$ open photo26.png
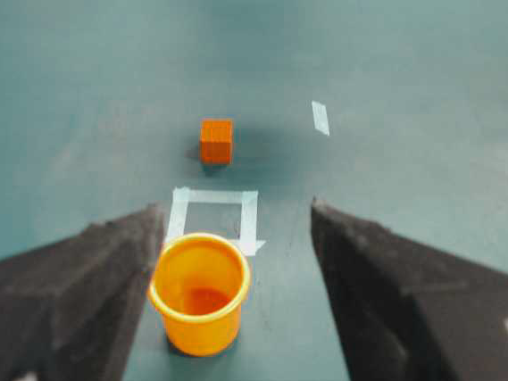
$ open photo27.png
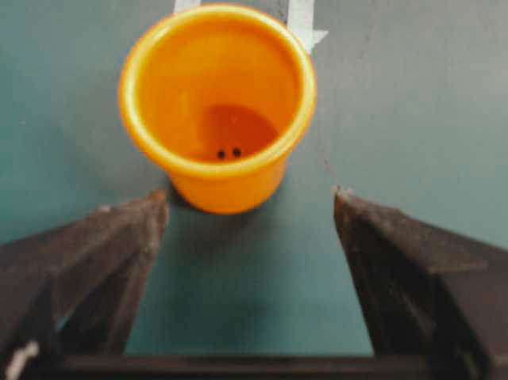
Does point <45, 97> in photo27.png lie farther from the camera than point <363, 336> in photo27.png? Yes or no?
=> Yes.
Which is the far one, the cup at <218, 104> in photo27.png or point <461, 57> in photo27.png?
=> Of the cup at <218, 104> in photo27.png and point <461, 57> in photo27.png, the one farther from the camera is point <461, 57> in photo27.png.
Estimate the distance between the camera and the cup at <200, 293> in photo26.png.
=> The camera is separated from the cup at <200, 293> in photo26.png by 35.4 cm.
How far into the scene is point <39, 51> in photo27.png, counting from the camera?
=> Point <39, 51> in photo27.png has a depth from the camera of 21.9 cm.
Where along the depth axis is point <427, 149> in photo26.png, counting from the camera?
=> By my estimate, point <427, 149> in photo26.png is 48.0 cm from the camera.
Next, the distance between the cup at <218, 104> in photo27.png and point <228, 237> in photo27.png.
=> The distance of the cup at <218, 104> in photo27.png from point <228, 237> in photo27.png is about 4.9 cm.
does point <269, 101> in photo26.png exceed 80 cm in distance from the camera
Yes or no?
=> No.
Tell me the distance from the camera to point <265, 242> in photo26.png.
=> Along the camera's viewing axis, point <265, 242> in photo26.png is 40.1 cm out.
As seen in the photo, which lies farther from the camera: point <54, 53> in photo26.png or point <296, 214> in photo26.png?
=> Comparing how far point <54, 53> in photo26.png and point <296, 214> in photo26.png are from the camera, the farther is point <54, 53> in photo26.png.
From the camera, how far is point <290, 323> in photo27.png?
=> The z-distance from the camera to point <290, 323> in photo27.png is 16.8 cm.
